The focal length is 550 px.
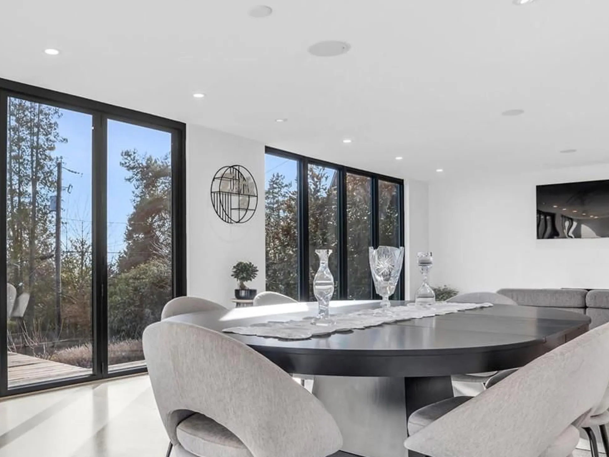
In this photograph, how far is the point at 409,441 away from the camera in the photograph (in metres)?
1.68

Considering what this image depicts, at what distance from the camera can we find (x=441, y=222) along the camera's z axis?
9.64 m

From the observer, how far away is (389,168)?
318 inches

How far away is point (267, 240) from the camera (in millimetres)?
6273

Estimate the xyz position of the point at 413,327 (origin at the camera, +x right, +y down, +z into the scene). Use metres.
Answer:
(0.39, 0.38, 2.12)

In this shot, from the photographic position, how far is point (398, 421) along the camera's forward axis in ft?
7.00

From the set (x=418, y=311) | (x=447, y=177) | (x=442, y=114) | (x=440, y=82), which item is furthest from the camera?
(x=447, y=177)

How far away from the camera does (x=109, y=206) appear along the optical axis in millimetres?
4530

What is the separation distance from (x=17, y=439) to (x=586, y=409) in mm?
2726

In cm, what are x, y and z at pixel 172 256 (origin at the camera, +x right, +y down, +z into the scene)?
(-125, 27, 506)

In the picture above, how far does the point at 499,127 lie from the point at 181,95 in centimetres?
324

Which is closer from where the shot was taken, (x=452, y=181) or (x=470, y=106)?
(x=470, y=106)

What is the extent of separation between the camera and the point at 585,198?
843cm

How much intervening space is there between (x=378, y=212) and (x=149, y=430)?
5.86m

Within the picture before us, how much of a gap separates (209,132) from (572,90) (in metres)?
3.09

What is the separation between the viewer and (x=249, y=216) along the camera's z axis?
5.86 metres

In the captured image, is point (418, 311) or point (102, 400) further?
point (102, 400)

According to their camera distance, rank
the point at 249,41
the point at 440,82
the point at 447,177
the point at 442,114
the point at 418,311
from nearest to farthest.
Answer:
the point at 418,311 → the point at 249,41 → the point at 440,82 → the point at 442,114 → the point at 447,177

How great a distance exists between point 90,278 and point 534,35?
353cm

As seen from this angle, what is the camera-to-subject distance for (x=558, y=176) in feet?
28.5

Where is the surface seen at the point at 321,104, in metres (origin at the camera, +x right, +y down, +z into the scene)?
(0.11, -1.03, 4.80)

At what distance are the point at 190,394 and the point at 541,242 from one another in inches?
322

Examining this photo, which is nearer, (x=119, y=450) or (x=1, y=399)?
(x=119, y=450)
